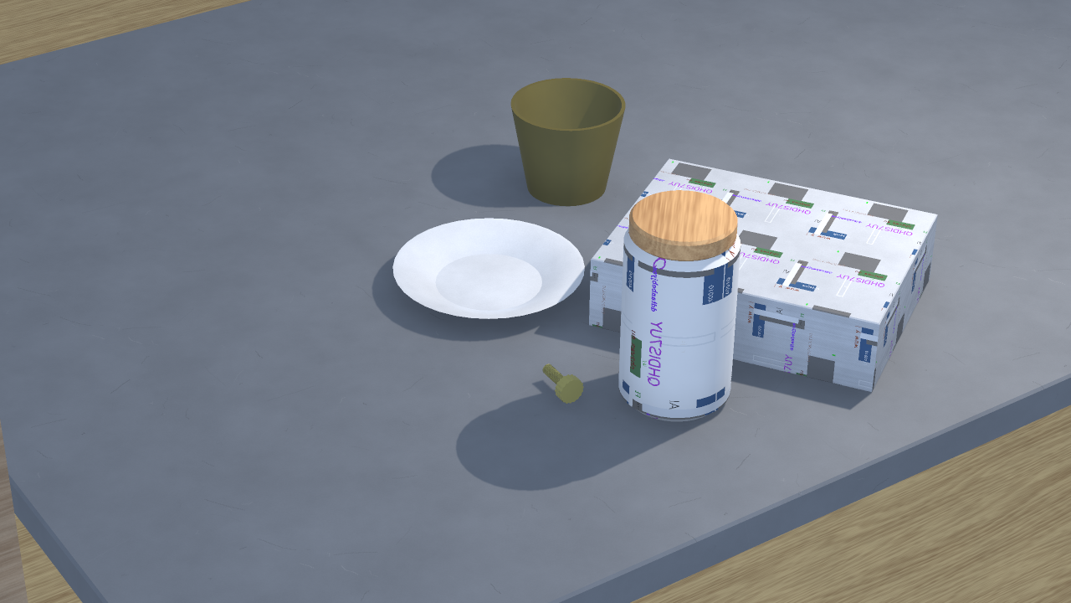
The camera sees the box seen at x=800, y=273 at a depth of 154 cm.
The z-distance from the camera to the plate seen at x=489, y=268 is 165 cm.
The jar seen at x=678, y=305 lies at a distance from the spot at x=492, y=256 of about 27 cm.
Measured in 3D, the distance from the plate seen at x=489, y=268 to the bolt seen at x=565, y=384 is 18 cm.
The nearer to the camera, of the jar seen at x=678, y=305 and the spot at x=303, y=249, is the jar seen at x=678, y=305.
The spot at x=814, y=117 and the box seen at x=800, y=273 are 36 cm apart.
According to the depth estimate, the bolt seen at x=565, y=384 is 149 cm from the camera.
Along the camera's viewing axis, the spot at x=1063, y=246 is 169 cm out.
